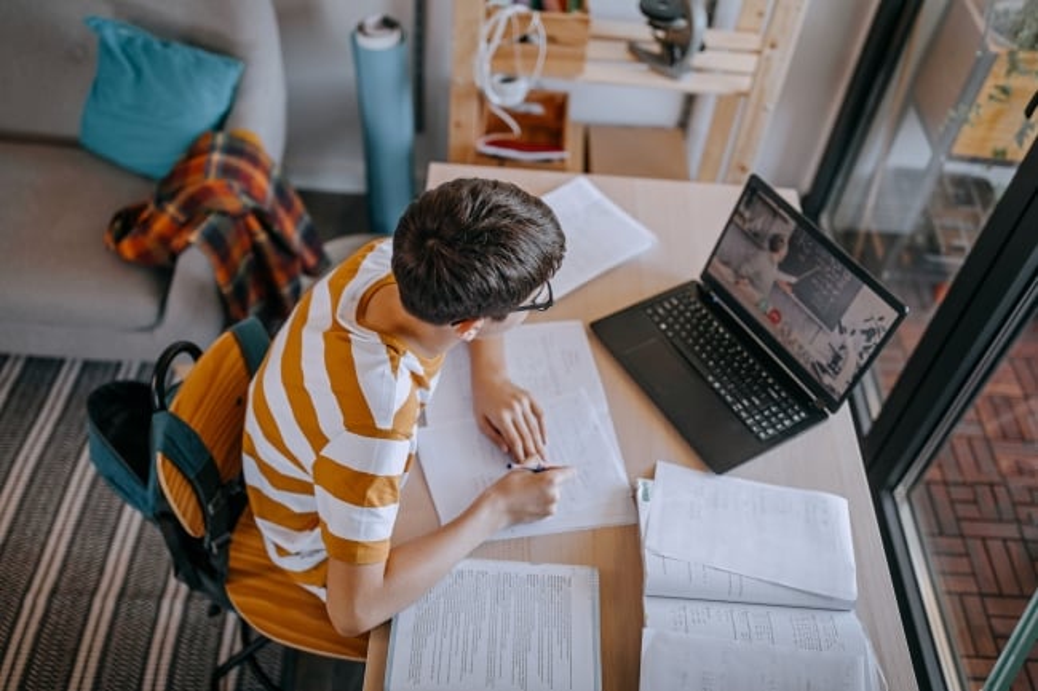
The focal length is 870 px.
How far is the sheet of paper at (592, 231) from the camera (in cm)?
159.6
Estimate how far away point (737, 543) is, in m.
1.212
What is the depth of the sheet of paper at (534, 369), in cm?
139.5
